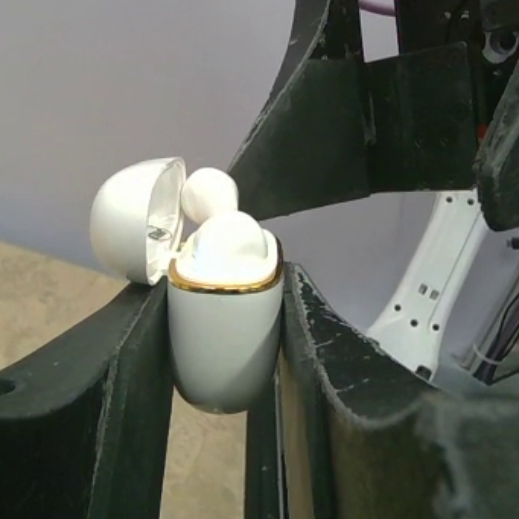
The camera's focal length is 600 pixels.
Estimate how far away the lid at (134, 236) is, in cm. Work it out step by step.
Real span ≈ 2.3 cm
Edge pixels: (132, 281), (139, 164)
Span in pixels = √((139 − 132)² + (281 − 164)²) = 117 px
Depth = focal length × real span ÷ span in pixels = 600 × 2.3 ÷ 117 = 11.8 cm
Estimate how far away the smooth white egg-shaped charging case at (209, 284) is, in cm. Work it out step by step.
Real span ≈ 5.0 cm
Edge pixels: (136, 164), (268, 382)
Span in pixels = √((268 − 136)² + (382 − 164)²) = 255 px
Depth = focal length × real span ÷ span in pixels = 600 × 5.0 ÷ 255 = 11.8 cm
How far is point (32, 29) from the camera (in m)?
0.686
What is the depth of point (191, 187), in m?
0.142
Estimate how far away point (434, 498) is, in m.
0.032
